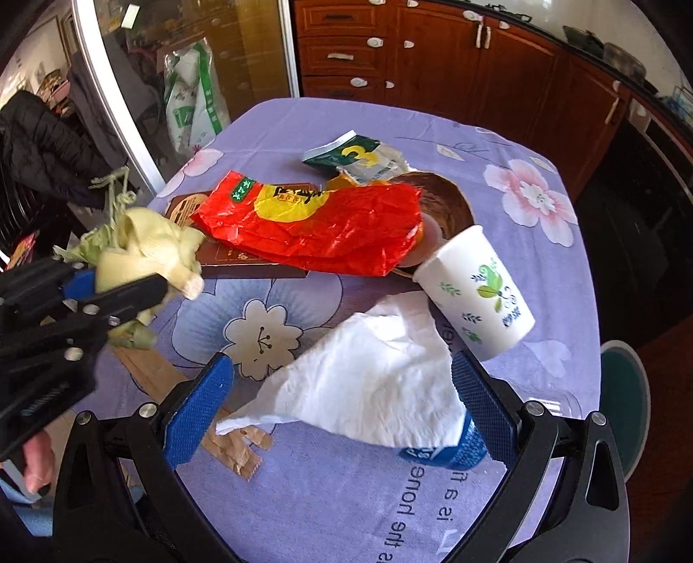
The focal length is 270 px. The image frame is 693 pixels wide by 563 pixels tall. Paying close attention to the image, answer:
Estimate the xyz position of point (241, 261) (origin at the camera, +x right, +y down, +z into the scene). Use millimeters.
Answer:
(-84, -14, 208)

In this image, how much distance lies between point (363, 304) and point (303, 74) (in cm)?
131.5

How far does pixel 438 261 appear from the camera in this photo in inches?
6.24

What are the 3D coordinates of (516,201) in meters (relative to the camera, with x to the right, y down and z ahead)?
(0.217, -0.097, 0.273)

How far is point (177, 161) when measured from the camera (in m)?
0.919

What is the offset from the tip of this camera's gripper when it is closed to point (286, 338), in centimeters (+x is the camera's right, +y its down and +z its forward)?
(-4.5, 0.9, 6.9)

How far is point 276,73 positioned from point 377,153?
1045mm

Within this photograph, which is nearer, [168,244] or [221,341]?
[168,244]

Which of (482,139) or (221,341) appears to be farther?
(482,139)

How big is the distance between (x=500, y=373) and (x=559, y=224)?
0.228 m

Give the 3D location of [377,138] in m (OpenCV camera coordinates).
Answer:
(0.048, -0.198, 0.337)

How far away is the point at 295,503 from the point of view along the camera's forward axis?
0.439 ft

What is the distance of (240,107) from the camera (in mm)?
859

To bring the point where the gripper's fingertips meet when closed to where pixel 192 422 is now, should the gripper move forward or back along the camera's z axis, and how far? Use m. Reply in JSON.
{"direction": "back", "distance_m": 0.059}

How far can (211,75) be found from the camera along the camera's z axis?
659 millimetres

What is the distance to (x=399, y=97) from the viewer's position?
1.035 meters

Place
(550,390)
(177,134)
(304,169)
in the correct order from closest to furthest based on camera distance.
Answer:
1. (550,390)
2. (304,169)
3. (177,134)

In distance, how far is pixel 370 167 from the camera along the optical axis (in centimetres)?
29.5

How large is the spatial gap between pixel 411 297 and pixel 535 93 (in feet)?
4.289

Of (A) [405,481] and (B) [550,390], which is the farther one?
(B) [550,390]

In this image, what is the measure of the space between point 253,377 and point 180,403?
0.120 meters

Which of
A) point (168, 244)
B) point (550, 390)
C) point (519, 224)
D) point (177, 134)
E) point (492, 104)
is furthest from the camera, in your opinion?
point (492, 104)

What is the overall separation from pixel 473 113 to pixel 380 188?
1.218m

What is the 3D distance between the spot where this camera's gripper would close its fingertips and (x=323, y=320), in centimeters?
7.8

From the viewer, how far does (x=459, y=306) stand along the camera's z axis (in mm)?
158

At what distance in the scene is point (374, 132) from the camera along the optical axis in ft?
1.139

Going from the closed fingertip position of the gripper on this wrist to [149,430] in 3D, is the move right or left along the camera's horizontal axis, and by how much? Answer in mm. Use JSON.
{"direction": "left", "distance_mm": 58}
